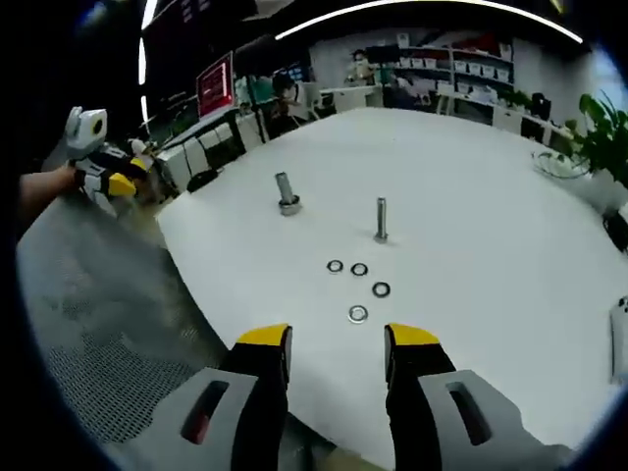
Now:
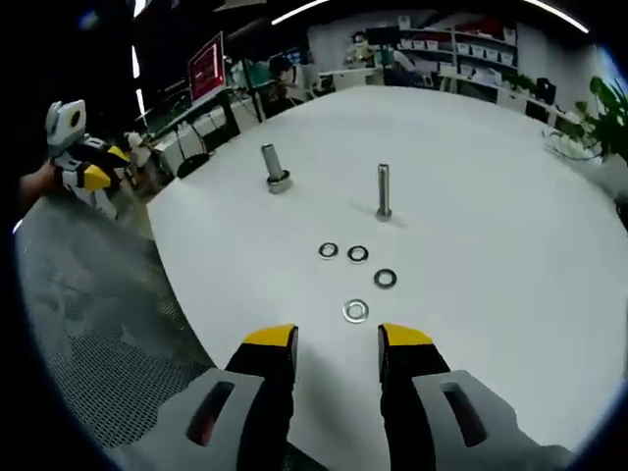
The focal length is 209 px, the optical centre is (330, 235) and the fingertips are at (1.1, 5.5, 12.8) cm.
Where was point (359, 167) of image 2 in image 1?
[360, 194]
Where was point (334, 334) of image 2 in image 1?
[338, 334]
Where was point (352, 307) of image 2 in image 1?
[354, 312]
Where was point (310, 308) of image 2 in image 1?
[317, 314]
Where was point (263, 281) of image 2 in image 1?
[277, 291]
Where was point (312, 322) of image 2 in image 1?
[317, 325]
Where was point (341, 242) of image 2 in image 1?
[346, 260]
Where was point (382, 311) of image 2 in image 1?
[379, 315]
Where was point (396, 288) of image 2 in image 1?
[391, 298]
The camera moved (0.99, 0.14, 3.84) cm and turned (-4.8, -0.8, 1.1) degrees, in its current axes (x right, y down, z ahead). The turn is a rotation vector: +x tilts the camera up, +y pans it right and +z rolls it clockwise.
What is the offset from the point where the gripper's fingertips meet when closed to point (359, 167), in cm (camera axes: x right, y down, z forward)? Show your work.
In image 1: (360, 194)
Lens distortion: small
With the camera's turn undone = (360, 194) rotated by (4.8, 0.8, -1.1) degrees = (363, 175)
Disparity in y = 175 - 167 = 8 px, too small to triangulate
Depth ≈ 29.4 cm
Right of the camera ≈ 4.4 cm
Down from the camera ≈ -10.0 cm
Offset = (right, down, depth) - fingertips = (4.4, -10.0, 29.4) - (1.1, 5.5, 12.8) = (3.3, -15.5, 16.6) cm
Would closing now pinch that exact spot? no
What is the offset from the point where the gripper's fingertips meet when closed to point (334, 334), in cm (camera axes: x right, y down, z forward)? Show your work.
In image 1: (338, 334)
Lens distortion: too large to triangulate
Depth ≈ 14.1 cm
Right of the camera ≈ 0.3 cm
Down from the camera ≈ 7.3 cm
Offset = (right, down, depth) - fingertips = (0.3, 7.3, 14.1) - (1.1, 5.5, 12.8) = (-0.8, 1.8, 1.3) cm
Would closing now pinch that exact spot? maybe
